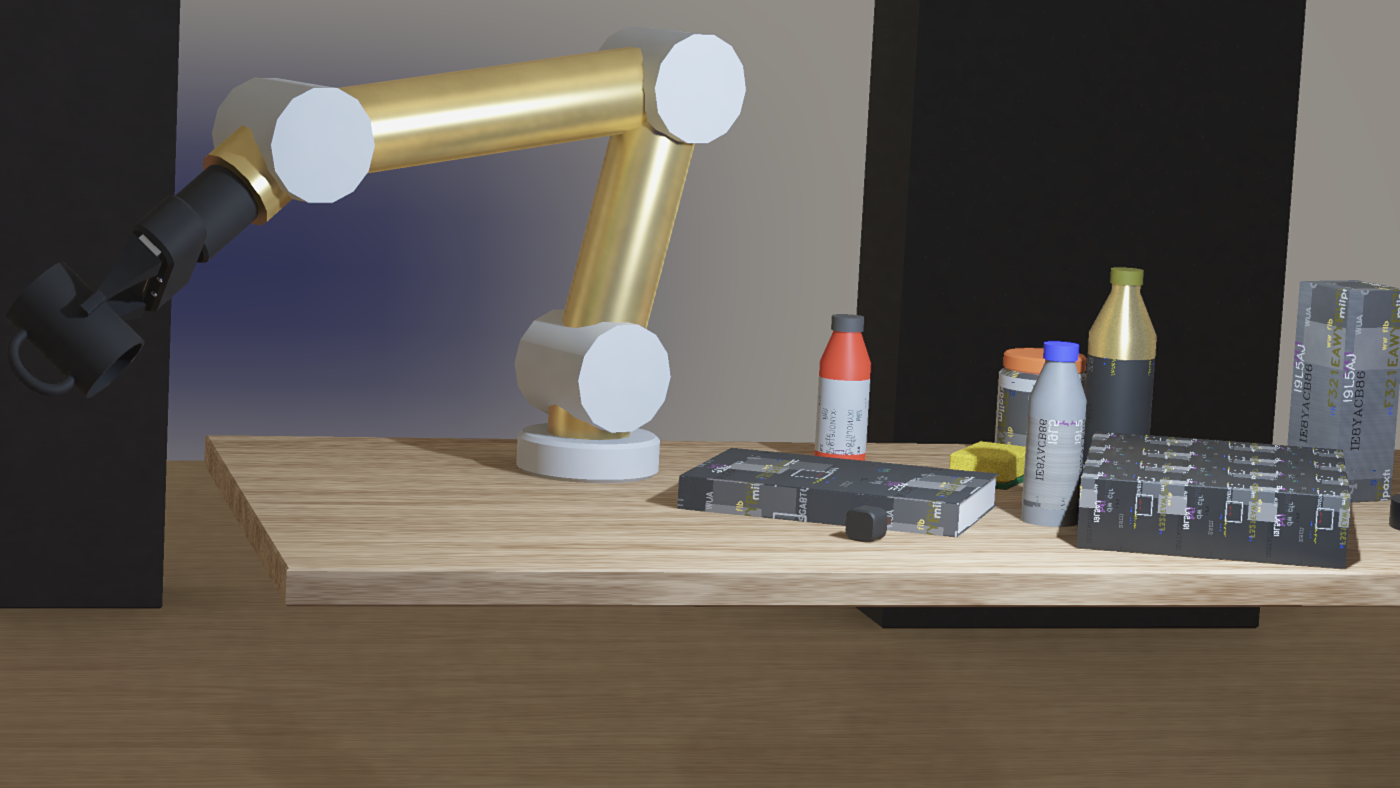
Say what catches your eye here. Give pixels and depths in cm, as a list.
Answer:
- box [1348,379]: 325.0 cm

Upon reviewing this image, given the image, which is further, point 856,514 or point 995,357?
point 995,357

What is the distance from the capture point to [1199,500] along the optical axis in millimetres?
2960

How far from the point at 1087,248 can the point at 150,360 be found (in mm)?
1594

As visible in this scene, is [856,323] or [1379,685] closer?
[856,323]

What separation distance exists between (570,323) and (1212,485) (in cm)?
60.3

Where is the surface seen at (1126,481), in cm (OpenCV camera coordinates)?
(35.3, 7.2, 296.7)

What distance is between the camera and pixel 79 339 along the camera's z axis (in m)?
2.886

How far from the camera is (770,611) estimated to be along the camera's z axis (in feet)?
20.456

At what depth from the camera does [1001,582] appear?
9.423 ft

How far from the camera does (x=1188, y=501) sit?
2962mm

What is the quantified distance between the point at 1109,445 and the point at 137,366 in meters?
3.067

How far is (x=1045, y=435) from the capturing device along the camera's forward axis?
3067 mm

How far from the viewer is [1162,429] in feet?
20.345

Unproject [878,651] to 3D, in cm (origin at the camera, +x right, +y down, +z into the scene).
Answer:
(29.7, 42.8, 596.2)

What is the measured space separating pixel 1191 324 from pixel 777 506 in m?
3.243

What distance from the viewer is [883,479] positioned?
309.7 centimetres

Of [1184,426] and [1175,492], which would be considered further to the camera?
[1184,426]
